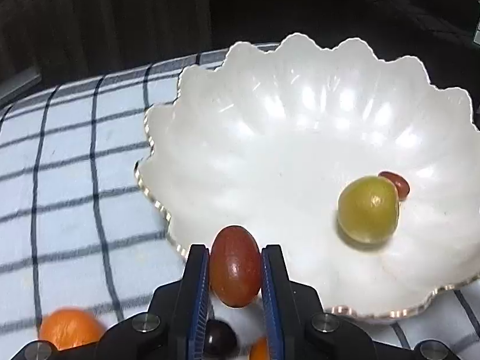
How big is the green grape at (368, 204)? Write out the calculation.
Real size ≈ 4.7 cm
Edges: (366, 244), (370, 175)
Apparent size = √((370 - 366)² + (244 - 175)²) = 69 px
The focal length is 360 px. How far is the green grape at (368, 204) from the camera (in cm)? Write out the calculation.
Distance = focal length · real size / apparent size = 360 · 4.7 / 69 = 24.5 cm
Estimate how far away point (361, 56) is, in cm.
33.3
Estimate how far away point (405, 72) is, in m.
0.313
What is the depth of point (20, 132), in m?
0.354
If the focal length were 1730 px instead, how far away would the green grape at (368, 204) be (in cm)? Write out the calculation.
Distance = focal length · real size / apparent size = 1730 · 4.7 / 69 = 117.8 cm
